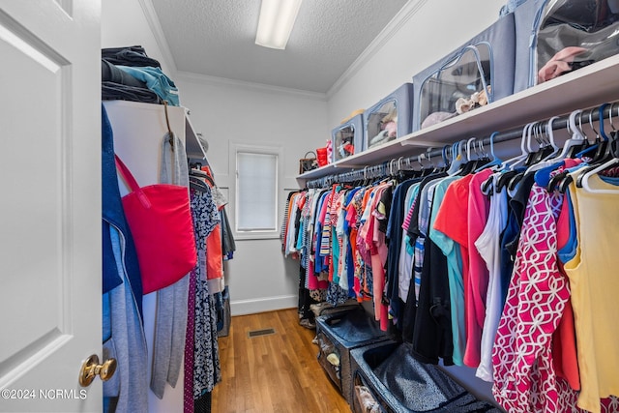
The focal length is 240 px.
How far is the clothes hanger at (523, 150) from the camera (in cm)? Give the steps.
Opposite edges: (535, 123), (508, 169)
Actual size ≈ 18.0 cm
Size in the image = √((535 − 508)² + (169 − 123)²) = 53 px
Depth = focal length × actual size / size in the image = 240 × 18.0 / 53 = 81.5 cm
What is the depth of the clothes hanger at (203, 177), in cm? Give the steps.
Opposite edges: (190, 171), (215, 184)
Actual size ≈ 17.0 cm
Size in the image = √((215 − 190)² + (184 − 171)²) = 28 px
Depth = focal length × actual size / size in the image = 240 × 17.0 / 28 = 145.7 cm
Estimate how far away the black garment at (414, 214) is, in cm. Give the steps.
Opposite edges: (439, 172), (411, 244)
Actual size ≈ 31.7 cm
Size in the image = √((439 − 411)² + (244 − 172)²) = 77 px
Depth = focal length × actual size / size in the image = 240 × 31.7 / 77 = 98.8 cm
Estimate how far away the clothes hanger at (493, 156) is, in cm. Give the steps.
Opposite edges: (497, 132), (480, 171)
Actual size ≈ 16.3 cm
Size in the image = √((497 − 480)² + (171 − 132)²) = 43 px
Depth = focal length × actual size / size in the image = 240 × 16.3 / 43 = 91.0 cm
